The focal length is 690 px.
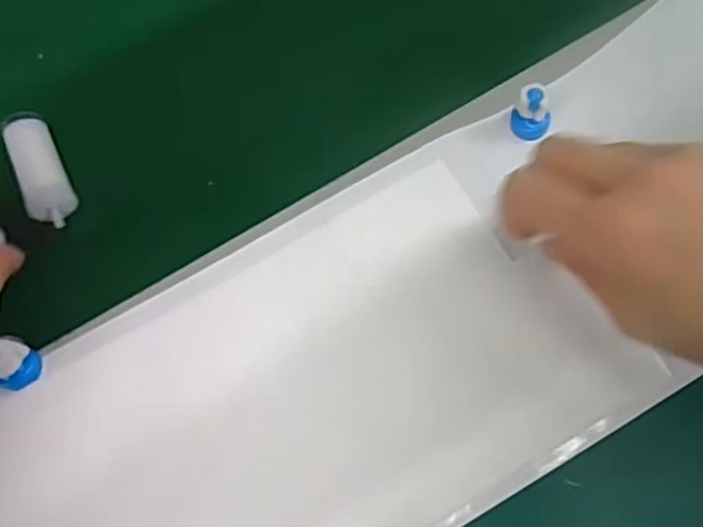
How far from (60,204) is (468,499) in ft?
0.755

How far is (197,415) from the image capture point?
0.298 metres

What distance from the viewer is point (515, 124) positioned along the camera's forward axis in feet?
1.057

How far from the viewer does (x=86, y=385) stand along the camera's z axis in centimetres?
31.1

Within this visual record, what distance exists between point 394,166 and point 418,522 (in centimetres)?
15.6

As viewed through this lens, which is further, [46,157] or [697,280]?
[46,157]

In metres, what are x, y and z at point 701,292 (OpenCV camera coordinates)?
(0.109, 0.009, 0.205)

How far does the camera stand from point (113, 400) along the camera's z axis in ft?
1.006

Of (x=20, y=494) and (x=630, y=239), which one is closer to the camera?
(x=630, y=239)

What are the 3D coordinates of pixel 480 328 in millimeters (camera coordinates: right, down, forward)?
(55, 27, 286)

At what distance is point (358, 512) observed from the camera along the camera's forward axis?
27.7 centimetres

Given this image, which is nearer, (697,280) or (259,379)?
(697,280)

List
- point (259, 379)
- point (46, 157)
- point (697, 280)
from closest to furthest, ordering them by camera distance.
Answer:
point (697, 280) < point (259, 379) < point (46, 157)

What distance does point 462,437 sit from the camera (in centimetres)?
27.9

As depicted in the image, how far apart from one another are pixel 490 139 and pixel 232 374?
15.9 centimetres

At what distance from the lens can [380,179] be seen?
316 millimetres

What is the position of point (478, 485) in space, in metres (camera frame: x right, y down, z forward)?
(0.051, 0.089, 0.273)

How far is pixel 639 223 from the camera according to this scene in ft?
0.692

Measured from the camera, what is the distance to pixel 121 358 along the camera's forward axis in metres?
0.313

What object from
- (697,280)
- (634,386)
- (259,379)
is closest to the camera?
(697,280)

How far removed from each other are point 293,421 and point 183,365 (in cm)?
5.5

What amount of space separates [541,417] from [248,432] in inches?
4.74

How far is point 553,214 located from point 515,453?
105 millimetres
